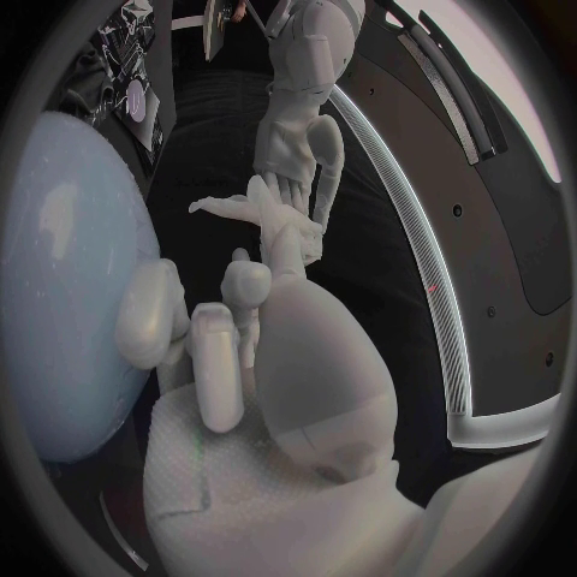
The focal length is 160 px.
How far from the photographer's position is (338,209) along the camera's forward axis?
95.2 cm

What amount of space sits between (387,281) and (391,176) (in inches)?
37.94

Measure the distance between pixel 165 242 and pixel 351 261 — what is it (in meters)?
0.930

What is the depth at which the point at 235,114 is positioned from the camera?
98.4 centimetres

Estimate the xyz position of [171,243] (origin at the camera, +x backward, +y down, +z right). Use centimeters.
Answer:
(-58.0, -15.4, -48.0)

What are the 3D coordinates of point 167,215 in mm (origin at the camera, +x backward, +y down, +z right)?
(-606, -270, -539)

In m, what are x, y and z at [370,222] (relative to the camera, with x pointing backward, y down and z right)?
(-1.028, -0.377, 0.626)

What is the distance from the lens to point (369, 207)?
1.090 meters

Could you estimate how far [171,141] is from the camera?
2.415 ft

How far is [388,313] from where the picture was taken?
32.50 inches

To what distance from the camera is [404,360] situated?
0.764 m

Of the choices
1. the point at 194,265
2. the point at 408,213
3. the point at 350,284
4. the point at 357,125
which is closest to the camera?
the point at 194,265

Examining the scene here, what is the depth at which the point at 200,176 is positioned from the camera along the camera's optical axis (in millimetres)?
719

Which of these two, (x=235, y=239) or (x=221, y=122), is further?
(x=221, y=122)

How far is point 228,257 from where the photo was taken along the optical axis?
64.0cm

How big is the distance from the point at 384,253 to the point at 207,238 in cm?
107.0

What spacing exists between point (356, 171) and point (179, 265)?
1463 mm

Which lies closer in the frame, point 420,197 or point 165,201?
point 165,201

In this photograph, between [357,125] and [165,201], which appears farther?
[357,125]

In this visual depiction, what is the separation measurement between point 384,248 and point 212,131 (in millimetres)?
1369

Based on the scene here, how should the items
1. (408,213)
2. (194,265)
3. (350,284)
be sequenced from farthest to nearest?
(408,213)
(350,284)
(194,265)

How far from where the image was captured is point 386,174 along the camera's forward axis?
49.30 inches

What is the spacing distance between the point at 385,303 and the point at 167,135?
119.5 cm
